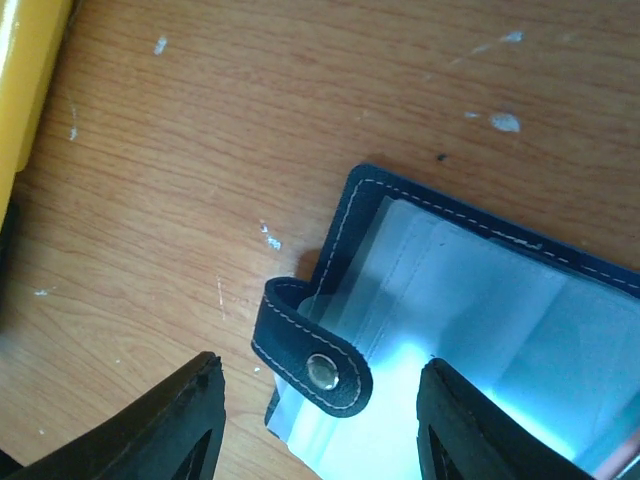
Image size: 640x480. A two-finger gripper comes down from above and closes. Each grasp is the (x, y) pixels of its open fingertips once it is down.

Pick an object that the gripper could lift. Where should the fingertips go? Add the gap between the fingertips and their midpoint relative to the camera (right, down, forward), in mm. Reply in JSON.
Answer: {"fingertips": [[301, 399], [337, 273]], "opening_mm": 44, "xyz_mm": [0, 29, 112]}

